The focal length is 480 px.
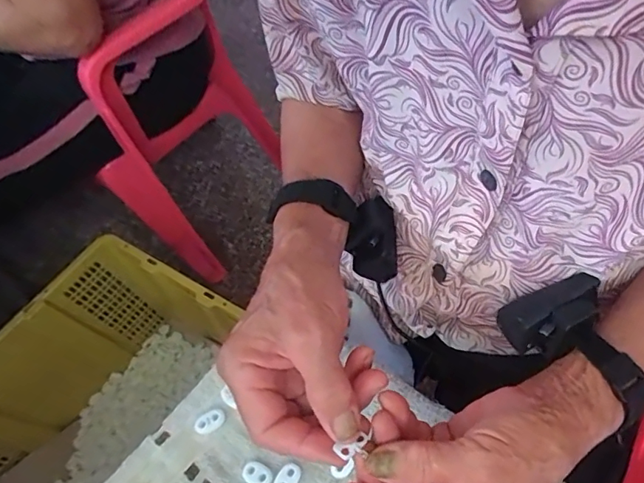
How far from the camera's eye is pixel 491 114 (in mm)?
257

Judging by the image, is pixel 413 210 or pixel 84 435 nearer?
pixel 413 210

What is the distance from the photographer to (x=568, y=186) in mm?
254

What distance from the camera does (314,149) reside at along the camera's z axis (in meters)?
0.40

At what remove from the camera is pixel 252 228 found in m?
1.12

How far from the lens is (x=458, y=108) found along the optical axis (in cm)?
27.7

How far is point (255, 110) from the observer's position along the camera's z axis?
1008mm

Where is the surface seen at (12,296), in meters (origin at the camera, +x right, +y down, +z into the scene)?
(-0.649, 0.122, 1.159)

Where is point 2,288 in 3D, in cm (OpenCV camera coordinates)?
(-65.0, 10.1, 112.9)

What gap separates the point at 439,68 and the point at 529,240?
0.13 metres

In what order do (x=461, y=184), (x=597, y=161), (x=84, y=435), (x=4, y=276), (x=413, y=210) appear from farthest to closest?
(x=4, y=276) > (x=84, y=435) > (x=413, y=210) > (x=461, y=184) > (x=597, y=161)

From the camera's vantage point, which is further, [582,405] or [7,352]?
[7,352]

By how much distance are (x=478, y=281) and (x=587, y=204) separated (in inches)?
4.30

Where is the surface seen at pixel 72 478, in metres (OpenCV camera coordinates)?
(-0.404, 0.394, 0.863)

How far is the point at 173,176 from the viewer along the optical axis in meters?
1.23

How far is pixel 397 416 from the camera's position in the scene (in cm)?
26.6

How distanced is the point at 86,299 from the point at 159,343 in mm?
168

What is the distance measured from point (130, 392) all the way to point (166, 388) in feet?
0.22

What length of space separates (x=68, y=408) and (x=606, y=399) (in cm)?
90.5

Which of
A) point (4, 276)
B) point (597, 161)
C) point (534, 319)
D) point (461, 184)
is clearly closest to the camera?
point (597, 161)

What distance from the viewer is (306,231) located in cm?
31.6

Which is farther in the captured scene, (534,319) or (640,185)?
(534,319)

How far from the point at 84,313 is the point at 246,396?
0.71 metres
